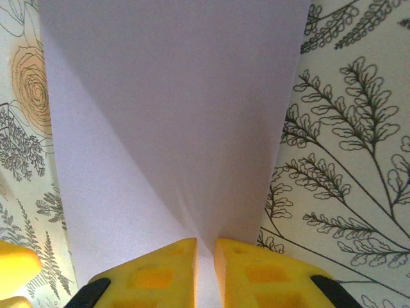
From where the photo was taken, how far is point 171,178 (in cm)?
9.1

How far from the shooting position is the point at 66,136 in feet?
0.364

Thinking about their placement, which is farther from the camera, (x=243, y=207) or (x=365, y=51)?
(x=243, y=207)

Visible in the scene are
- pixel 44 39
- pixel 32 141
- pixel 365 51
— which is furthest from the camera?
pixel 32 141

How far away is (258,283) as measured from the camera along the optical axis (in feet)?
0.196

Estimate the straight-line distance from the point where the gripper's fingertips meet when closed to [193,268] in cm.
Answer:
2.4

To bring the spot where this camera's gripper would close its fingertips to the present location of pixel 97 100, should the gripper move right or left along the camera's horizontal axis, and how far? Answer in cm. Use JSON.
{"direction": "left", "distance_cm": 4.3}

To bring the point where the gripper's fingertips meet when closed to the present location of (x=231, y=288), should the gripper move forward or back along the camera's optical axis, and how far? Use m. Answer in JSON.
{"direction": "back", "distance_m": 0.032}

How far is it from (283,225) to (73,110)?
9.3 cm

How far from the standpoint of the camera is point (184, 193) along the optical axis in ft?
0.296

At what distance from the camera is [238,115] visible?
7.2cm

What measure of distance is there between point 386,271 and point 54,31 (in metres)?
0.136

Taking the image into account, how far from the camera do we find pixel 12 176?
14.8 cm

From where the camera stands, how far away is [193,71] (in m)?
0.074

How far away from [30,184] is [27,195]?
0.012 meters

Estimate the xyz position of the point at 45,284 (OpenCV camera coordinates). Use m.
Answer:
(-0.117, 0.094, 0.179)

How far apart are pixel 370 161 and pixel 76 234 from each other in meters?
0.139

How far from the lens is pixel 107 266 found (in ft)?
0.430

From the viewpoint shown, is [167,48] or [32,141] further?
[32,141]

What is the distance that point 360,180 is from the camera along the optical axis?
0.063m

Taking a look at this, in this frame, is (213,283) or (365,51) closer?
(365,51)

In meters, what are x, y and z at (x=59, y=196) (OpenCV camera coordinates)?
(-0.078, 0.023, 0.131)

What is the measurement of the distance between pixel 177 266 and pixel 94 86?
7.0 centimetres

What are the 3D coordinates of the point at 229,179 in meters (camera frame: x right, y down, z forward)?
(0.007, 0.008, 0.080)

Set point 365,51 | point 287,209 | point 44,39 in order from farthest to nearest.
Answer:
1. point 44,39
2. point 287,209
3. point 365,51

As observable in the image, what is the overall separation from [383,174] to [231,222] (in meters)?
0.047

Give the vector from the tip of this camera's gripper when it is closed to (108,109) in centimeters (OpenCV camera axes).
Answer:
(-3.8, -5.3, 0.1)
